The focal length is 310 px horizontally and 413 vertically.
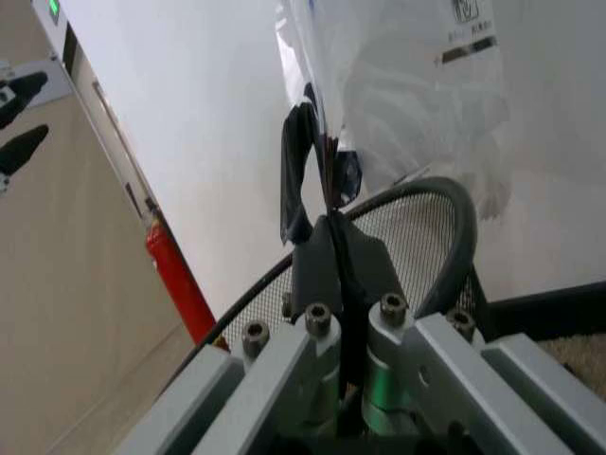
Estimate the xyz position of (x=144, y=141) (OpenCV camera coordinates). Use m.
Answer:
(-0.425, -0.179, 0.833)

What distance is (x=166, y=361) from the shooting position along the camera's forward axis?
154.9cm

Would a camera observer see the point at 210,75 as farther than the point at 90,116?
No

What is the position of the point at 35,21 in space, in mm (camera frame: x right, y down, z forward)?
(-1678, -987, 1927)

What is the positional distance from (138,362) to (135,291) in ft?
1.094

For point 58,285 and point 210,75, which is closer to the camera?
point 210,75

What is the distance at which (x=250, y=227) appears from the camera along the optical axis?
690 mm

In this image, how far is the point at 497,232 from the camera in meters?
0.397

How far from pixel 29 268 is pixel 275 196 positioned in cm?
175.2

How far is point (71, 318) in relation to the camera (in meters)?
1.710

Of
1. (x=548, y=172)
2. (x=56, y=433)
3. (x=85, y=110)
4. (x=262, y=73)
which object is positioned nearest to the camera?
(x=548, y=172)

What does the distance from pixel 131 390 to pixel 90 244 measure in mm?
765

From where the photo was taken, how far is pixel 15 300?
156.8cm

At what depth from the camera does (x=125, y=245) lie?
1991 millimetres

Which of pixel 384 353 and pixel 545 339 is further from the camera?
pixel 545 339

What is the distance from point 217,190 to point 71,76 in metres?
1.969

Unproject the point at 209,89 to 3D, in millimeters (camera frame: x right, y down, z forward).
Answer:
(-182, -210, 616)

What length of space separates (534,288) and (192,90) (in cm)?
65.1

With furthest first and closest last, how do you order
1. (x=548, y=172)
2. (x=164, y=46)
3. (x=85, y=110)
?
(x=85, y=110)
(x=164, y=46)
(x=548, y=172)

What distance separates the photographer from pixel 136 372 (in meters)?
1.746

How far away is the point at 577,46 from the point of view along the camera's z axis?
298mm

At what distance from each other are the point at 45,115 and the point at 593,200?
8.053 ft

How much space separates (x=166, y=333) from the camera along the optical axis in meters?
2.041
